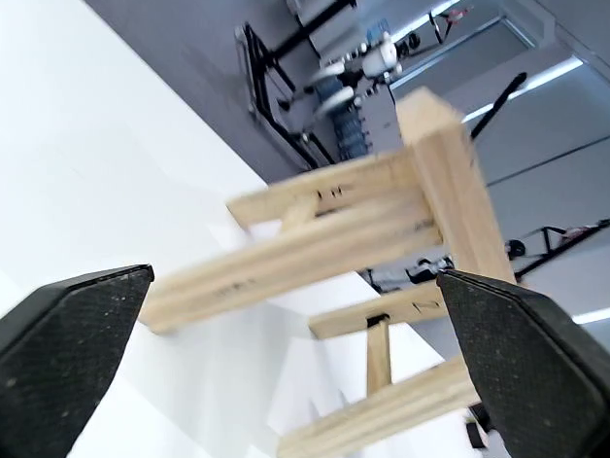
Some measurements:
What is the distance between pixel (x=282, y=249) and pixel (x=28, y=304), measured point to point (mm)? Roughly is fine. Number only. 141
Give the depth of pixel (x=70, y=97) relative to the camera. (in mm) Roughly is fine. Number only. 241
Does pixel (x=319, y=328) sit beyond the 200 millimeters mark from the camera? Write 1 for yes and 0 for no. 1
Is pixel (x=28, y=304) or is pixel (x=77, y=66) the farther one from the camera? pixel (x=77, y=66)
